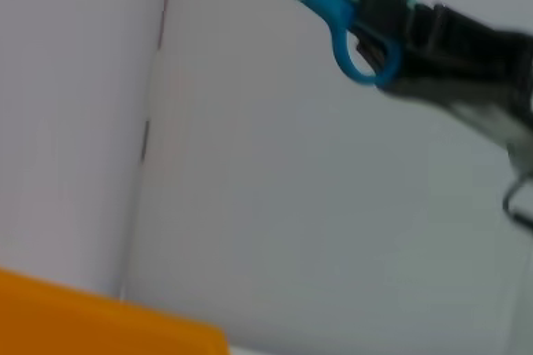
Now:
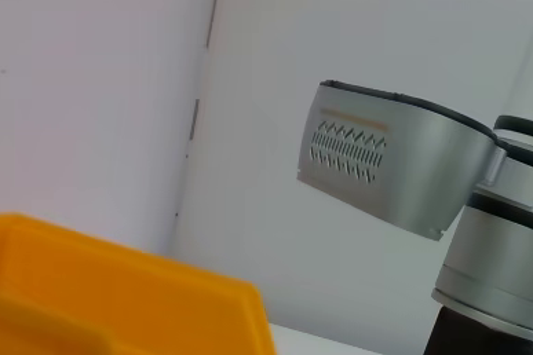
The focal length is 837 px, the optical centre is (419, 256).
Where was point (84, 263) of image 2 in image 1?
[37, 309]
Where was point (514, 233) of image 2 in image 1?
moved
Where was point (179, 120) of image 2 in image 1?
[130, 142]
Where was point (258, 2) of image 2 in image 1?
[208, 18]
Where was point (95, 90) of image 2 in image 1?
[41, 119]
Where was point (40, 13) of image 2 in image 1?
out of view
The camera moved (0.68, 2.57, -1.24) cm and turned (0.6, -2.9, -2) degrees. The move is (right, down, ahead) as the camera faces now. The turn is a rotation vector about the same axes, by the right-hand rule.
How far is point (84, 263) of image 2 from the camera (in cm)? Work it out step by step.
Same point in image 1: (37, 309)
Lens distortion: small
With the camera's turn undone = (37, 309) rotated by (-0.6, 2.9, 2) degrees = (85, 304)
Parallax in y = 304 - 263 = 41 px
Pixels from centre = 304 - 256 = 48 px
Depth = (focal length · move down - pixels from centre · move ahead) / parallax = (837 · 2.57 - 48 · (-1.24)) / 41 = (2151.09 - (-59.52)) / 41 = 2210.61 / 41 = 53.9 cm
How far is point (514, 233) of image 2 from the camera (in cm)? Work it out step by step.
Same point in image 1: it moved, so can't triangulate
Depth ≈ 33.8 cm
